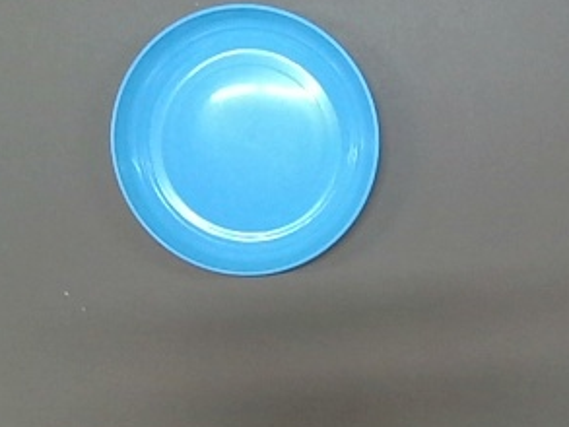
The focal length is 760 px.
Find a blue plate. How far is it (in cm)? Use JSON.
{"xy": [243, 117], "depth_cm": 56.9}
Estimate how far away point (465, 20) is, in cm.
56.2
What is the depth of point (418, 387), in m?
0.600
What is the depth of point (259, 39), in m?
0.557
